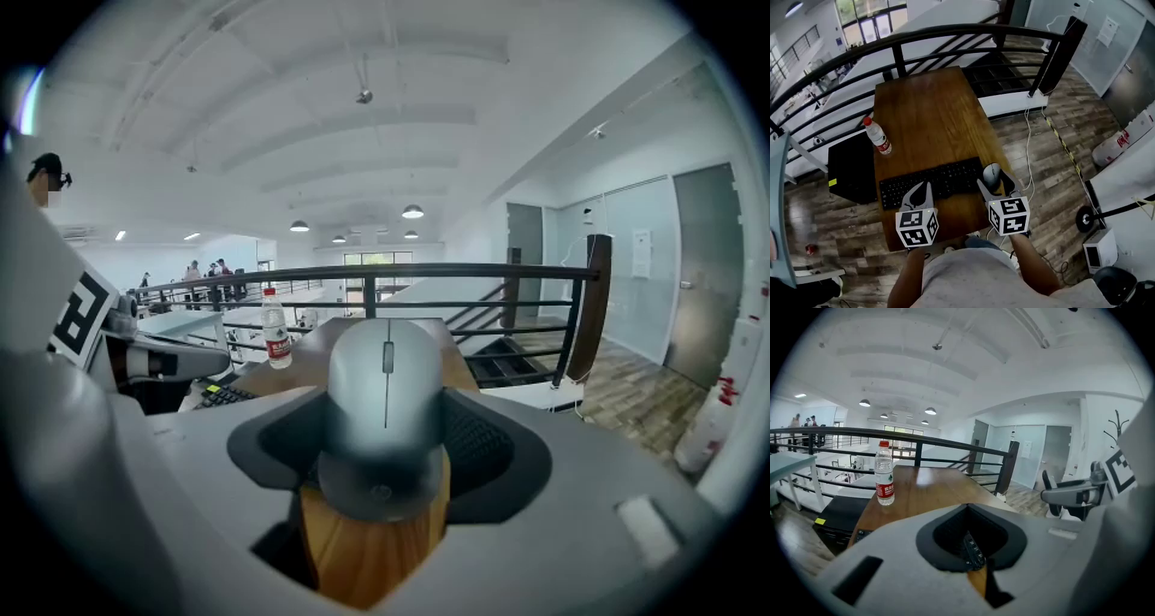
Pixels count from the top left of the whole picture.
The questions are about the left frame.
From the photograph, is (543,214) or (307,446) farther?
(543,214)

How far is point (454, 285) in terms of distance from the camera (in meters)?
2.298

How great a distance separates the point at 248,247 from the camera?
5317 millimetres

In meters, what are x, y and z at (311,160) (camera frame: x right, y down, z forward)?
(-1.579, -3.057, 3.163)

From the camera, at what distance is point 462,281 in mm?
2299

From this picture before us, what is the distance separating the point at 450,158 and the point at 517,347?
3.890m

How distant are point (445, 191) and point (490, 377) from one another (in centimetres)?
500.4

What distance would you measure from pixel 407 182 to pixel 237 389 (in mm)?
5109

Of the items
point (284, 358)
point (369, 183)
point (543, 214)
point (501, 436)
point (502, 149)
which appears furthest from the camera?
point (369, 183)

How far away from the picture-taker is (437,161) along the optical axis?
3.353 metres

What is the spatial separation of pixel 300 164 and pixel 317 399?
4.775 meters

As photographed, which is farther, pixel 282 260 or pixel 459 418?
pixel 282 260

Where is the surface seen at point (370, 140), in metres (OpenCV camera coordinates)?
(-0.279, -3.099, 2.776)

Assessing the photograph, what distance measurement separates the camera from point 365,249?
253.72 inches

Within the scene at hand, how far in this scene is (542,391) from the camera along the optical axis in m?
1.067

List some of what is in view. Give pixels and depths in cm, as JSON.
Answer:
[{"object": "mouse", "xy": [383, 397], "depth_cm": 7.7}]

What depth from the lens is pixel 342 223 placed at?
5.939 meters

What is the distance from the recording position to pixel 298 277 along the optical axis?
3.489 ft
